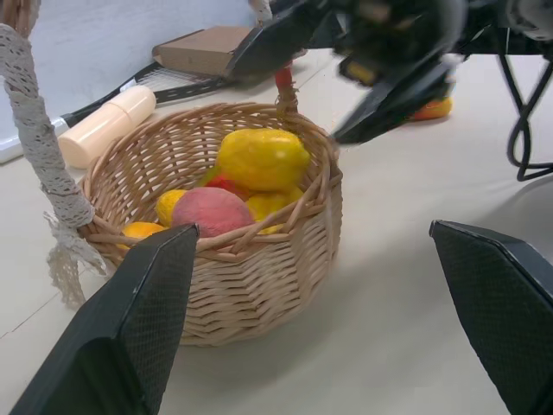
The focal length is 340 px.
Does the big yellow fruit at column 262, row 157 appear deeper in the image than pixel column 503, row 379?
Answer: yes
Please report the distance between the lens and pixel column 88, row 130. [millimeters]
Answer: 485 mm
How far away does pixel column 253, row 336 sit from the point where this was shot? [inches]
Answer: 9.5 in
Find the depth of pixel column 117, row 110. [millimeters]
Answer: 532 mm
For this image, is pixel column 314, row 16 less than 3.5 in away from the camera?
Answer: no
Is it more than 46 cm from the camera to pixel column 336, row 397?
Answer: no
